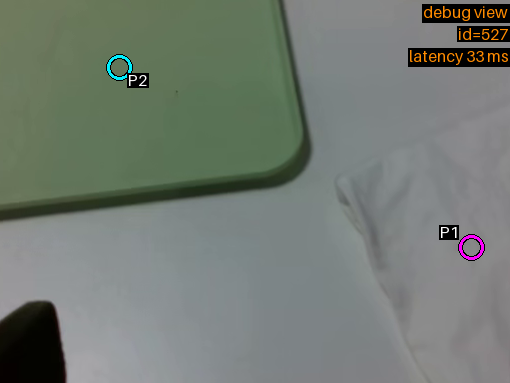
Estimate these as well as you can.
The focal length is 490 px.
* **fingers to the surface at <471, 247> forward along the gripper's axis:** 19 centimetres
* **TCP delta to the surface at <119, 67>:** Left 11 centimetres, then up 1 centimetre, then forward 31 centimetres
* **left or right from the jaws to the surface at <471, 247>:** Right
